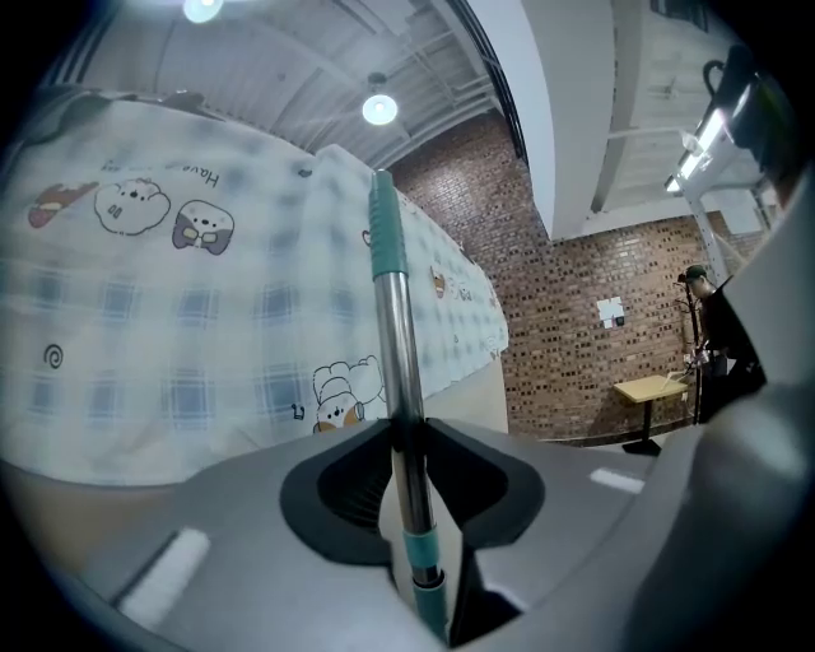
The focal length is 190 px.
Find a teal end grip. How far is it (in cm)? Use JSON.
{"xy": [389, 256], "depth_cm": 12.0}
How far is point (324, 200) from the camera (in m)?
0.204
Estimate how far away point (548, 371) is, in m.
1.906
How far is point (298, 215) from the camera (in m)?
0.183
